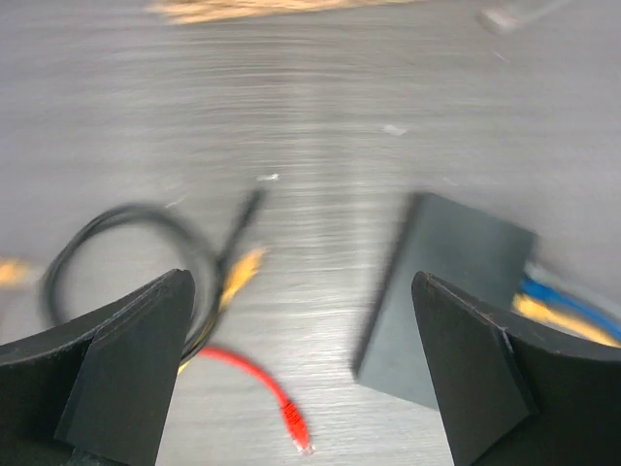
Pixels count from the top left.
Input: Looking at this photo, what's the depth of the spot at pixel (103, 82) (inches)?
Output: 12.0 in
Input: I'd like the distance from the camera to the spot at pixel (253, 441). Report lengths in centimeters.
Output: 31.3 cm
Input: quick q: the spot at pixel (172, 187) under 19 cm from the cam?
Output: No
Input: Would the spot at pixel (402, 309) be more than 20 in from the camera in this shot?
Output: No
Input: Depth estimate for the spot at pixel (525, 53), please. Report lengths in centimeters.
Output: 32.0 cm
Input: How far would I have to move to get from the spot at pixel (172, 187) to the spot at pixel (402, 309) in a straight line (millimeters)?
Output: 206 mm
